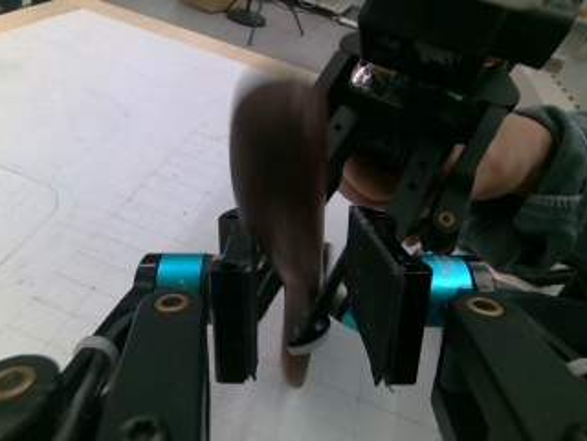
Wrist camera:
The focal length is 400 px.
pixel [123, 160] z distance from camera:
0.319 m
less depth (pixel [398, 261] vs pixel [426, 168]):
Pixel [398, 261]
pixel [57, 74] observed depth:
0.387 m
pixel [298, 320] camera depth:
0.137 m
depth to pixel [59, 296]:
0.218 m
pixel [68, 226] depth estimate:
0.256 m
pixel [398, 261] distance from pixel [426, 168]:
0.080 m
